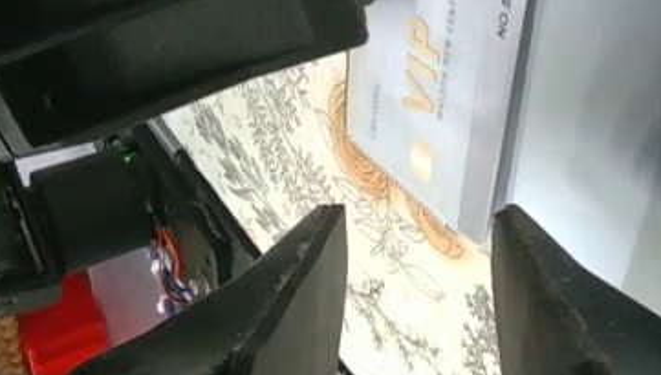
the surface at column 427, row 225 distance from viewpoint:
23 cm
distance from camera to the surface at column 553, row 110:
15 cm
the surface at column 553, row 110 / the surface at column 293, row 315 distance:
8 cm
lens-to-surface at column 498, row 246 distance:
14 cm
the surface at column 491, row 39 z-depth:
17 cm
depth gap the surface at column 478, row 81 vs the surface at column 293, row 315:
8 cm
